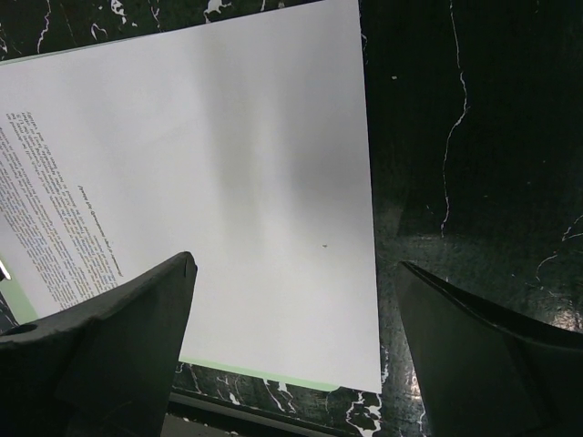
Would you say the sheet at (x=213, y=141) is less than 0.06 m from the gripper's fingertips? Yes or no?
no
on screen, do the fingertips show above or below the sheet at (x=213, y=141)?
below
